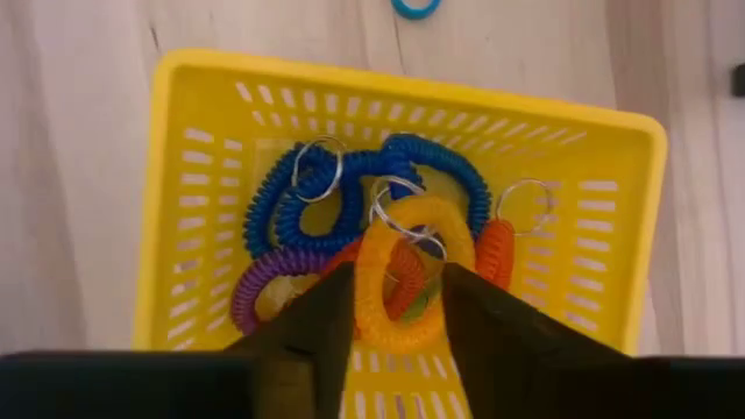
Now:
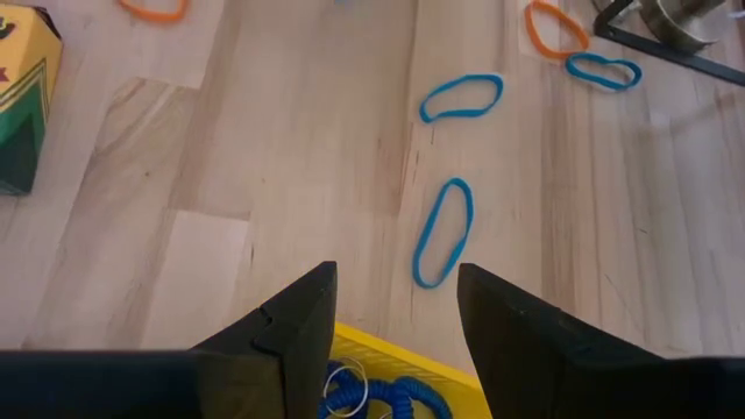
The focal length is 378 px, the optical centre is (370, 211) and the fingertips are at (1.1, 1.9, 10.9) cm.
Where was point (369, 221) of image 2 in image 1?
out of view
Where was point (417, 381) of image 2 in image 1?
[418, 138]
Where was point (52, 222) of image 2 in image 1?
out of view
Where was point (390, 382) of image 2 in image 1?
[379, 148]
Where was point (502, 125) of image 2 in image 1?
out of view
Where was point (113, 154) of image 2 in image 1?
out of view
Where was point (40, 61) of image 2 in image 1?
out of view
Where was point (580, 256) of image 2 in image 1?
out of view
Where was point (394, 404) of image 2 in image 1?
[389, 171]
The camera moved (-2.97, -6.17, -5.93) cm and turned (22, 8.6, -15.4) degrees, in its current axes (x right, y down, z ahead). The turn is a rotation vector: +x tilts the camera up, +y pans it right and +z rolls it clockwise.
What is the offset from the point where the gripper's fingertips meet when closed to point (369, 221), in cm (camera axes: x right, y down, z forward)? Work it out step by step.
Same point in image 1: out of view, so can't triangulate
Depth by eye ≈ 24.5 cm
Right of the camera = (x - centre x) × depth / focal length = (369 - 370) × 24.5 / 378 = -0.1 cm
Down from the camera = (y - centre y) × depth / focal length = (221 - 211) × 24.5 / 378 = 0.6 cm
From the fingertips = (right, down, depth) - fingertips = (-0.1, 0.6, 24.5) - (1.1, 1.9, 10.9) = (-1.2, -1.3, 13.6) cm
Is that point where the fingertips would close? no
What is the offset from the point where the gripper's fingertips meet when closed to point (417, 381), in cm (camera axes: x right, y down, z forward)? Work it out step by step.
Same point in image 1: (418, 138)
Lens distortion: small
Corrected for the turn = (418, 138) rotated by (-22, -8.6, 15.4) degrees = (359, 291)
Shift in y = 291 - 381 = -90 px
Pixels from centre = 291 - 211 = 80 px
Depth = (focal length × move down - pixels from centre × move ahead) / shift = (378 × (-6.17) - 80 × (-5.93)) / (-90) = (-2332.26 - (-474.4)) / (-90) = -1857.86 / (-90) = 20.6 cm
Right of the camera = (x - centre x) × depth / focal length = (417 - 370) × 20.6 / 378 = 2.6 cm
Down from the camera = (y - centre y) × depth / focal length = (381 - 211) × 20.6 / 378 = 9.3 cm
From the fingertips = (right, down, depth) - fingertips = (2.6, 9.3, 20.6) - (1.1, 1.9, 10.9) = (1.5, 7.4, 9.7) cm
Is that point where the fingertips would close? no
